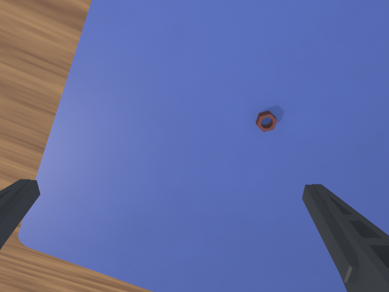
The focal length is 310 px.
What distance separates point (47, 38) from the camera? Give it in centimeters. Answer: 20 centimeters.
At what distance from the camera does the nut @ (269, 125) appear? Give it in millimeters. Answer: 224 millimeters.
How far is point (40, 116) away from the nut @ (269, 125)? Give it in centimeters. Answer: 17 centimeters.
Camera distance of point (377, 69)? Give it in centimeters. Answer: 21 centimeters.
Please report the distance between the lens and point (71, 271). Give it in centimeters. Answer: 31 centimeters.
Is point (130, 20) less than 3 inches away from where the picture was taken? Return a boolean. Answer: False
